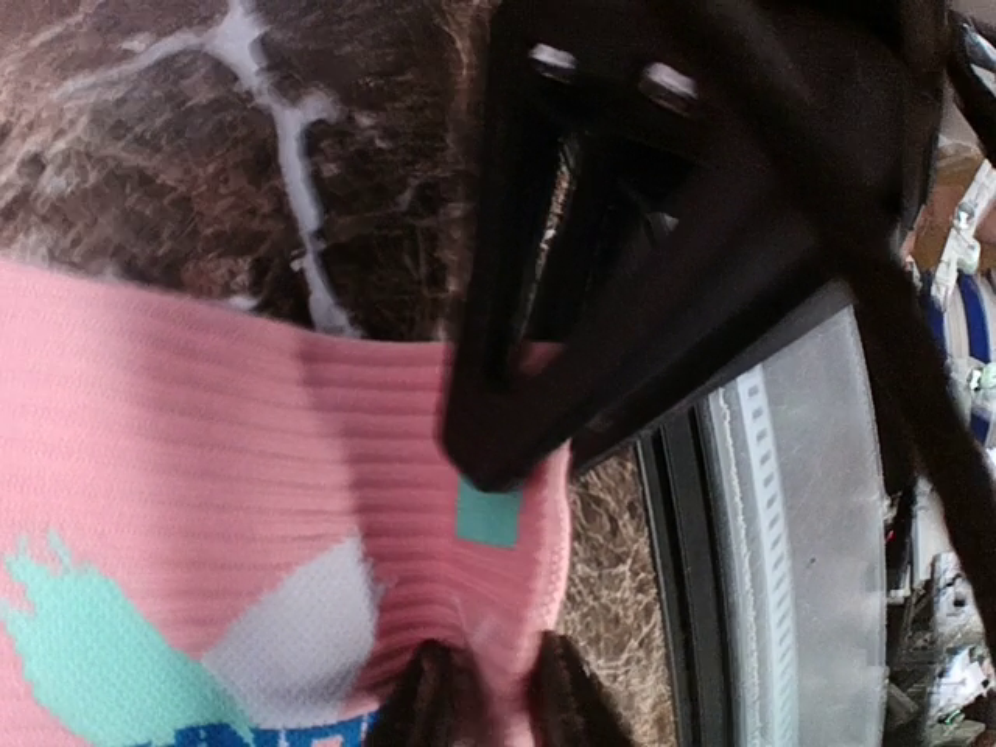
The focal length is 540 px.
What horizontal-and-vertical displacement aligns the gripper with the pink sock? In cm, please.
left by 4.3, then up by 3.0

